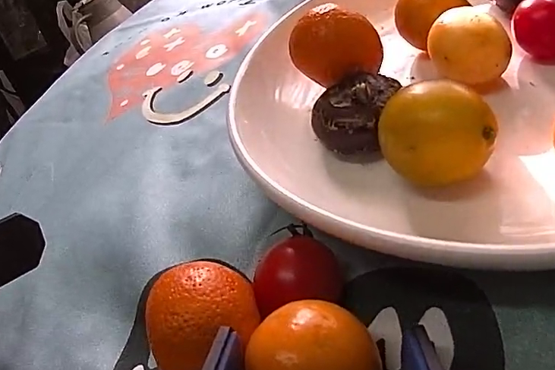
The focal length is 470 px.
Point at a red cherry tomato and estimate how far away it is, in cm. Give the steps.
Position in the image: (296, 270)
Endpoints: (253, 275), (338, 259)
Size in the image = sqrt((338 - 253)**2 + (275 - 259)**2) = 86 px
True size ~ 2.8 cm
Depth = focal length * true size / size in the image = 470 * 2.8 / 86 = 15.3 cm
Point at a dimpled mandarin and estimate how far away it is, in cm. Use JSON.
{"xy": [201, 314], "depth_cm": 12.9}
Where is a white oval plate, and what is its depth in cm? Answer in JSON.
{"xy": [482, 250], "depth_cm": 10.8}
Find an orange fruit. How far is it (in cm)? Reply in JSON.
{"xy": [313, 368], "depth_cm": 11.0}
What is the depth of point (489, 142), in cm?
14.2
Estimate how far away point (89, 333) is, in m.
0.19
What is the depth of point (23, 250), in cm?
12.5
